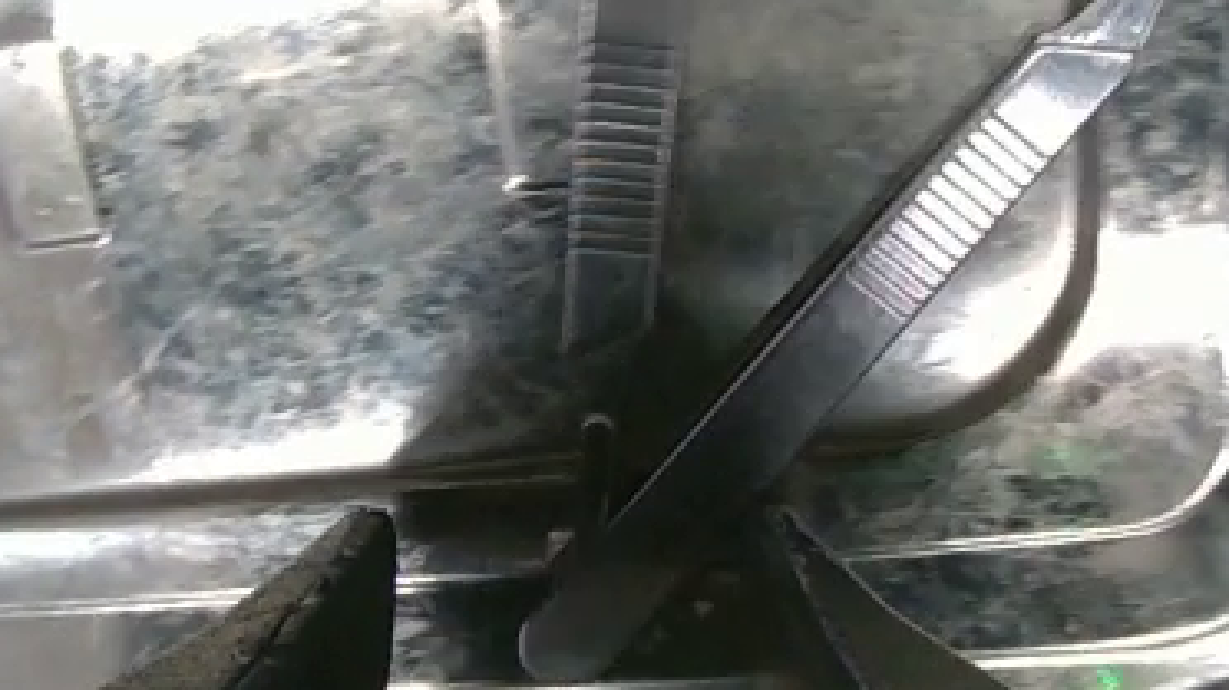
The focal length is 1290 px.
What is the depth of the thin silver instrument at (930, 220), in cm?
13.0
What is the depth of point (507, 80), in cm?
13.7
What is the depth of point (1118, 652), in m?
0.14
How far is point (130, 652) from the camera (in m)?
0.16
